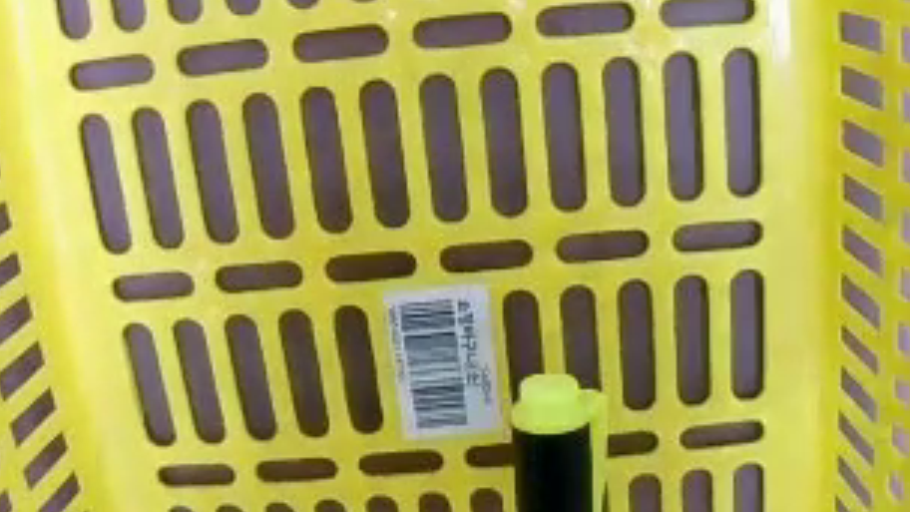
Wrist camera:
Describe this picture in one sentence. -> A yellow plastic basket with slotted sides is seen up close, with a white barcode sticker on it and a black and yellow-green highlighter-like pen at the bottom of the view.
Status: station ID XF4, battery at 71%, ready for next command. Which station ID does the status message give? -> The station ID is XF4.
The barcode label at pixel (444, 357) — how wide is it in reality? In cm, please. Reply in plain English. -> Approximately 2 centimeters.
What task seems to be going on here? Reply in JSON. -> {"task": "possibly placing a marker into a basket or picking it out", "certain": false}
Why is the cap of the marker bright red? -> The marker's cap isn't red; it is a bright yellow-green.
